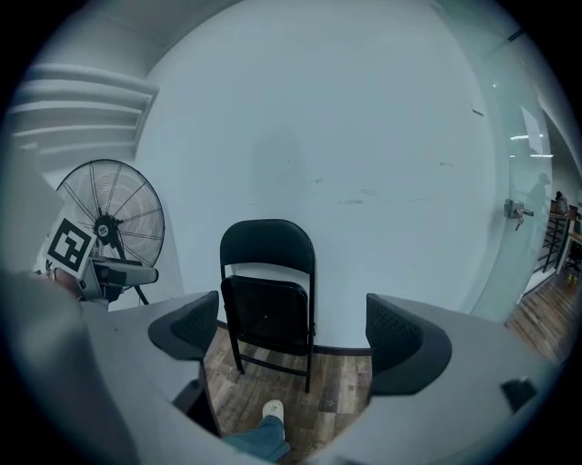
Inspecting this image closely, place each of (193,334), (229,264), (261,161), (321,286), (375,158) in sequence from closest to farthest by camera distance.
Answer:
(193,334), (375,158), (261,161), (321,286), (229,264)

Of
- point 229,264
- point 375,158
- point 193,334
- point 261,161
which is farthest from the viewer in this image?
point 229,264

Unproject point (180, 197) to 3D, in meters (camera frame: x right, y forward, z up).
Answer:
(-0.647, 0.673, 0.200)

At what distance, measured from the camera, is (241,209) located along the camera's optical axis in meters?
0.578

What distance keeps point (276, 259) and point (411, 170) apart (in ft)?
1.967

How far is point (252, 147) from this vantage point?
48.5 cm

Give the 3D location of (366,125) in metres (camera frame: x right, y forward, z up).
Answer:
(0.259, 0.361, 0.358)

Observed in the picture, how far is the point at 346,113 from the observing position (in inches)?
14.34

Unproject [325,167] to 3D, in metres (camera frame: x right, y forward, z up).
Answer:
(0.121, 0.443, 0.221)

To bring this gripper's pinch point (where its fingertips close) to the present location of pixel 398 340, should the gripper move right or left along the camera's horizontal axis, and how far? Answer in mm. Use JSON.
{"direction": "right", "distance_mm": 60}

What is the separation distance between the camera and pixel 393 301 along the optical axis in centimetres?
6.2

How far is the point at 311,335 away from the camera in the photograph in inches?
20.01

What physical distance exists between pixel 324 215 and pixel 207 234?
610 millimetres

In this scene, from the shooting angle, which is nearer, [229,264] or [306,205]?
[306,205]

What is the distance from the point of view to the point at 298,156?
1.490ft

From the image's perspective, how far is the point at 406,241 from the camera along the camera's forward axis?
431 millimetres

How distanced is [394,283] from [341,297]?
0.242 m

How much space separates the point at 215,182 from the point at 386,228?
0.746m

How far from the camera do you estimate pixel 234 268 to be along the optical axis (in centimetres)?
64.7

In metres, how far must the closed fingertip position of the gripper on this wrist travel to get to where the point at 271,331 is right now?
0.657

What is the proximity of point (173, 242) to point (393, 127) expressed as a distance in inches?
54.07

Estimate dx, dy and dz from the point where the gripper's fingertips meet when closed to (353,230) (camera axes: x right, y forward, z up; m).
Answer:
(0.238, 0.371, 0.057)

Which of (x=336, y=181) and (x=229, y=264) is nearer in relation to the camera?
(x=336, y=181)

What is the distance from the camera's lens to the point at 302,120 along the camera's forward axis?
0.411 meters

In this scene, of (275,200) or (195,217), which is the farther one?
(195,217)

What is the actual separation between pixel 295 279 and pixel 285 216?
0.867ft

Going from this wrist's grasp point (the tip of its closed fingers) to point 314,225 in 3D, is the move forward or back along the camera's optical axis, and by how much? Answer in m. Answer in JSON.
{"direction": "forward", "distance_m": 0.407}
